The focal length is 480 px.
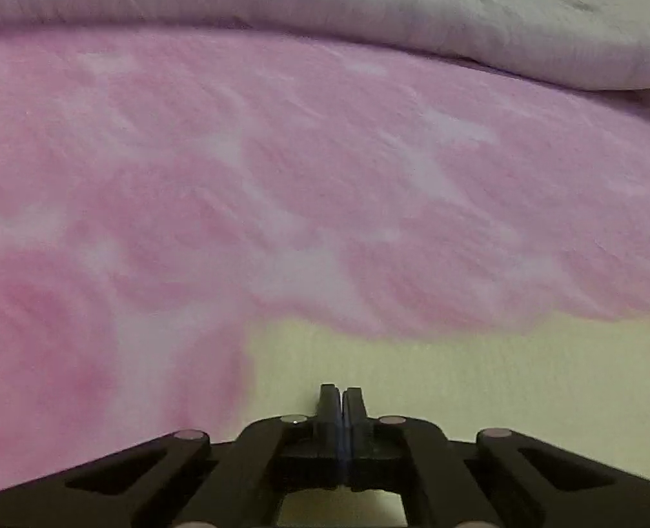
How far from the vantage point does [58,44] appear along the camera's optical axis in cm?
43.4

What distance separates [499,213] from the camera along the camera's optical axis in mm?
318

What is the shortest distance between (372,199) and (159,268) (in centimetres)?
14.1

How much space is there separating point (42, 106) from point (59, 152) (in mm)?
87

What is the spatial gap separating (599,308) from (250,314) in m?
0.207

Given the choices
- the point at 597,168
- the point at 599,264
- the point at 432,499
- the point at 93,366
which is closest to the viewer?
the point at 432,499

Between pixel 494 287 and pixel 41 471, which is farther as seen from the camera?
pixel 494 287

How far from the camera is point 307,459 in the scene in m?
0.094

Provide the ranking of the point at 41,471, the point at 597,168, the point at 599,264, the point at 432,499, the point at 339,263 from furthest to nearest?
the point at 597,168, the point at 599,264, the point at 339,263, the point at 41,471, the point at 432,499

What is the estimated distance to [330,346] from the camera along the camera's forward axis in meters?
0.200

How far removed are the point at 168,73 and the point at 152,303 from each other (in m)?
0.281

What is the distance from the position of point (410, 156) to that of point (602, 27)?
1.779 ft

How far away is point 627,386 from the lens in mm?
203

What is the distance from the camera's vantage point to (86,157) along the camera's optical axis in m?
0.284

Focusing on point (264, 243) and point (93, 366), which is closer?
point (93, 366)

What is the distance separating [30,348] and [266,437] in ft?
0.448

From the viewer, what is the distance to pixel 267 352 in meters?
0.195

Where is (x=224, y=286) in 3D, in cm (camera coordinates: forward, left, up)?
(22.2, 4.7, -1.0)

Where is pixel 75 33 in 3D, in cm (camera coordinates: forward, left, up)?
(46.4, 29.4, 27.3)

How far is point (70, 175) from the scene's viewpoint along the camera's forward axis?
0.267 meters

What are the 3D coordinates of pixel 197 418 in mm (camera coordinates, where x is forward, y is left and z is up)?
(167, 47, -56)

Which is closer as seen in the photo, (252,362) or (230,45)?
(252,362)

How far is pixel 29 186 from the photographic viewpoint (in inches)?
9.94
